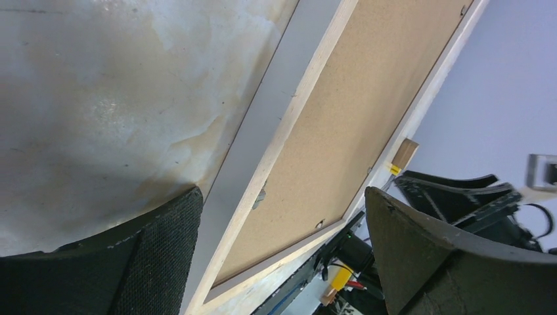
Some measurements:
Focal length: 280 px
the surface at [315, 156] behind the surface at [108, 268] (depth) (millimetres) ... 172
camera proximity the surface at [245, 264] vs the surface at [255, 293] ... surface at [245, 264]
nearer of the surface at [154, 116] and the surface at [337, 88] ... surface at [154, 116]
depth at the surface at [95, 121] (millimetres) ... 91
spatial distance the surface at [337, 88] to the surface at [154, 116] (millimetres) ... 141
